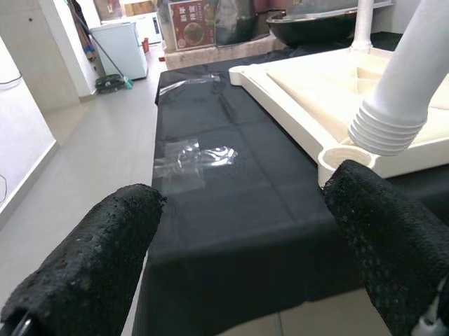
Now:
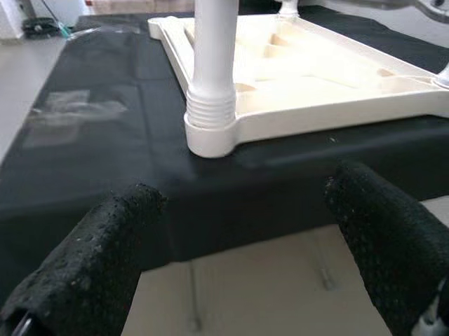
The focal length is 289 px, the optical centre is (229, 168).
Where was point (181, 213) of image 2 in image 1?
[323, 252]
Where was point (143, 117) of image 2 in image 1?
[256, 160]
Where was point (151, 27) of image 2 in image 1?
[232, 75]
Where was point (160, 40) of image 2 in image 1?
[242, 86]
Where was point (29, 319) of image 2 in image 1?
on the gripper
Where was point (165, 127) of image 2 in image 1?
[280, 168]
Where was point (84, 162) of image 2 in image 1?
[220, 205]
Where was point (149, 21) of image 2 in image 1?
[230, 70]
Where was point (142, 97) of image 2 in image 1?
[247, 141]
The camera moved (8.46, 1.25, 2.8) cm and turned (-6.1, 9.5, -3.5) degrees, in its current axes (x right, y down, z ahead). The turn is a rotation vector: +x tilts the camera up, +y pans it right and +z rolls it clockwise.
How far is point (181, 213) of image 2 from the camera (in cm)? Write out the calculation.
Match in image 1: (323, 252)
Lens distortion: small
Without the rotation = (323, 252) rotated by (6.1, -9.5, 3.5) degrees = (267, 221)
Shift in x = 267 - 181 = 86 px
Pixels from centre = 267 - 229 = 38 px
Depth = (focal length * move right - pixels from centre * move ahead) / shift = (289 * 8.46 - 38 * 2.8) / 86 = (2444.94 - 106.4) / 86 = 2338.54 / 86 = 27.2 cm
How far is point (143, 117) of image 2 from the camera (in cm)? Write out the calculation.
Match in image 1: (256, 160)
Lens distortion: small
Without the rotation = (256, 160) rotated by (6.1, -9.5, 3.5) degrees = (209, 129)
Shift in x = 209 - 143 = 66 px
Pixels from centre = 209 - 229 = -20 px
Depth = (focal length * move right - pixels from centre * move ahead) / shift = (289 * 8.46 - (-20) * 2.8) / 66 = (2444.94 - (-56)) / 66 = 2500.94 / 66 = 37.9 cm
